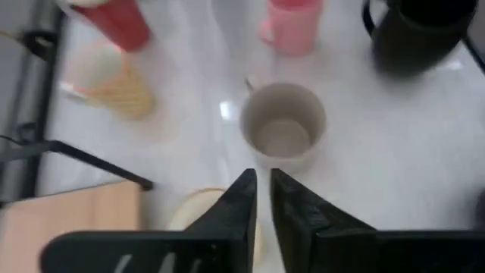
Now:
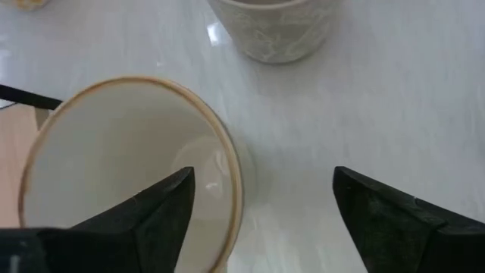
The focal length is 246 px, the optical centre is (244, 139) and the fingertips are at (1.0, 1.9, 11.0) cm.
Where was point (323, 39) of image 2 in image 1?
[309, 164]
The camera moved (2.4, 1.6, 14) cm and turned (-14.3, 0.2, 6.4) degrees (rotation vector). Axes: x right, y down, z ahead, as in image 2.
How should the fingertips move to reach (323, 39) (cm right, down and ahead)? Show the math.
Match in image 1: (309, 164)
Lens distortion: small
Without the rotation = (309, 164) rotated by (14.3, -0.2, -6.4) degrees = (308, 95)
Disparity in y = 95 - 39 = 56 px
Pixels from centre = 95 - 139 = -44 px
Depth = (focal length * move down - pixels from centre * move ahead) / disparity = (246 * 1.6 - (-44) * 14) / 56 = (393.6 - (-616)) / 56 = 1009.6 / 56 = 18.0 cm
Right of the camera = (x - centre x) * depth / focal length = (323 - 244) * 18.0 / 246 = 5.8 cm
Down from the camera = (y - centre y) * depth / focal length = (39 - 139) * 18.0 / 246 = -7.3 cm
Offset = (right, down, depth) - fingertips = (5.8, -7.3, 18.0) - (1.0, 1.9, 11.0) = (4.8, -9.2, 7.0) cm
Would closing now pinch that exact spot? no
